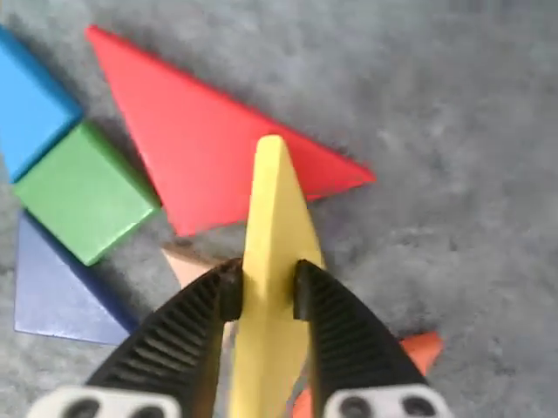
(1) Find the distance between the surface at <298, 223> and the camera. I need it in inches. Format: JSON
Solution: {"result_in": 4.9}
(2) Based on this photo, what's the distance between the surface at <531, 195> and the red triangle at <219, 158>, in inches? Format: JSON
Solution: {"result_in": 3.9}
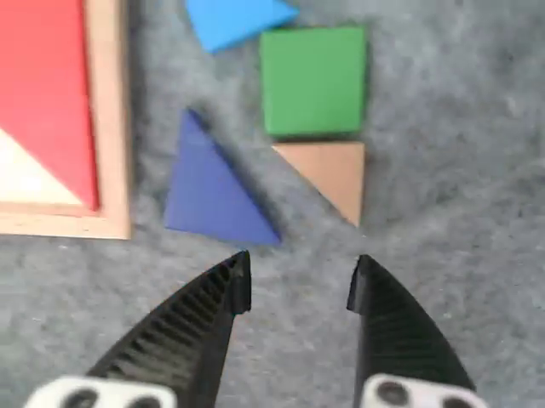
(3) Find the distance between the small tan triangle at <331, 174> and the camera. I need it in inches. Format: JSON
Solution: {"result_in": 5.7}
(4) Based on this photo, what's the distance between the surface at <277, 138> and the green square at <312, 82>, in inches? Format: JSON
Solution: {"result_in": 1.0}
